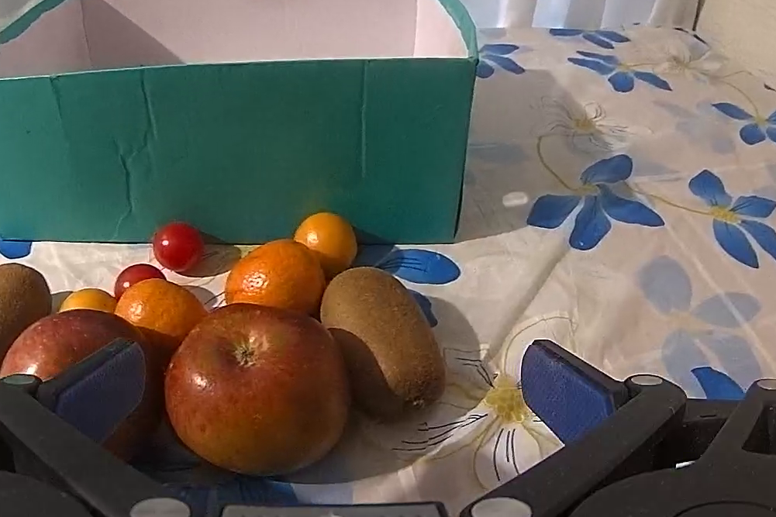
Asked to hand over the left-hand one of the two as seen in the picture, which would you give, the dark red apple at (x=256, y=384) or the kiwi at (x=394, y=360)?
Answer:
The dark red apple.
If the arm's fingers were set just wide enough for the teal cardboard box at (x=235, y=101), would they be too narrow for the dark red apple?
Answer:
No.
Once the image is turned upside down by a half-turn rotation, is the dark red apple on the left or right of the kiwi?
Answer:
Right.
